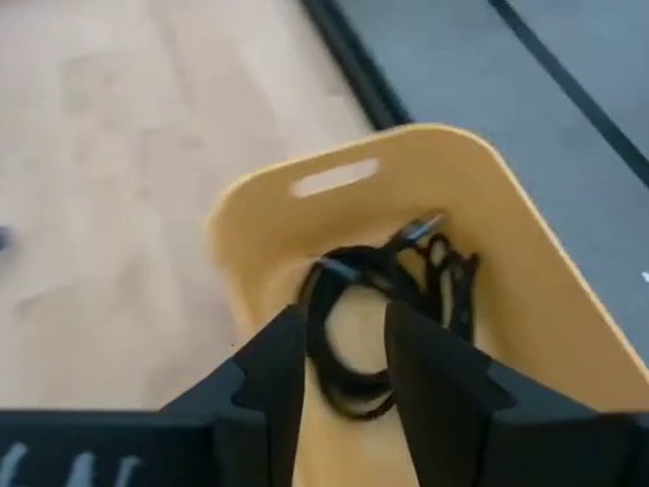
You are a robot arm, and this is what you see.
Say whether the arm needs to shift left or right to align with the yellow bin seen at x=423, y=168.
right

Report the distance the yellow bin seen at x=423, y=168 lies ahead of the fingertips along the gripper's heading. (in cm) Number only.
13.3

